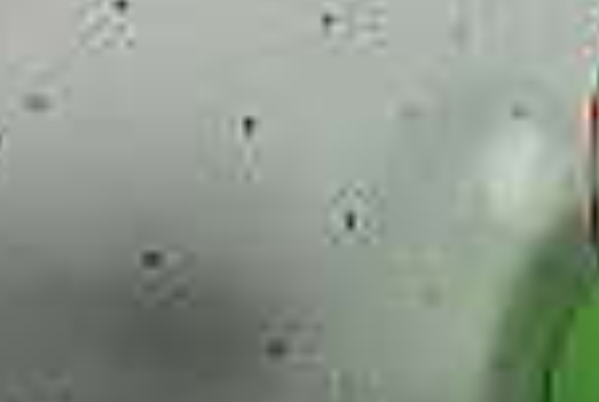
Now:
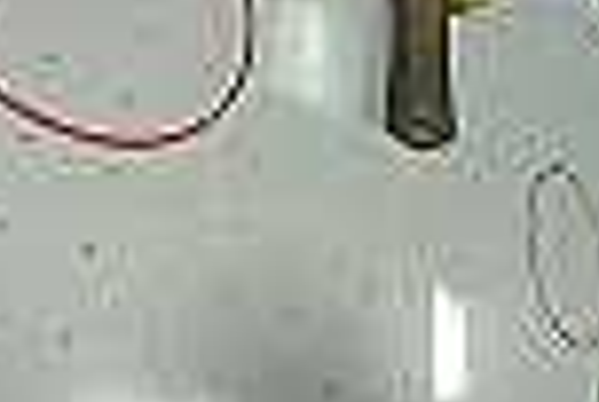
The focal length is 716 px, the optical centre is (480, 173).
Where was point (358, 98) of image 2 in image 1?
out of view
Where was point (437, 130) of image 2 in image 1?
out of view
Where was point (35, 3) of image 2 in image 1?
out of view
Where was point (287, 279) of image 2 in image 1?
out of view
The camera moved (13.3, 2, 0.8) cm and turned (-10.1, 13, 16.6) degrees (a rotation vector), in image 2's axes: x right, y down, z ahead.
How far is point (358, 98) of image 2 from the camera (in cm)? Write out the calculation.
In image 1: out of view, so can't triangulate
Depth by eye ≈ 33.2 cm
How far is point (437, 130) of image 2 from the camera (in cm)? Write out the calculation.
In image 1: out of view, so can't triangulate
Depth by eye ≈ 34.2 cm
